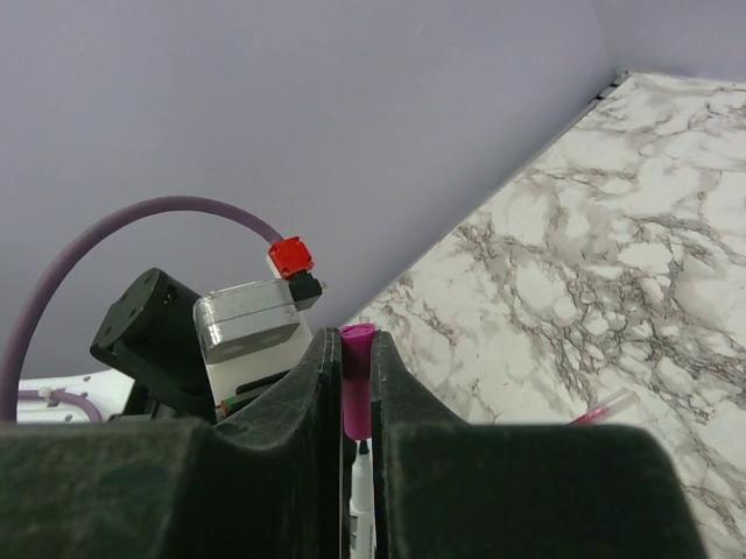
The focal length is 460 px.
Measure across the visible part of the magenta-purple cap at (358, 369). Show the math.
Actual size ≈ 4.0 cm
Edges: (358, 325), (358, 439)
Apparent size = 439 - 325 = 114 px
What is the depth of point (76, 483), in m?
0.031
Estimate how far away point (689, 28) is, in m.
0.586
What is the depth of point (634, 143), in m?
0.613
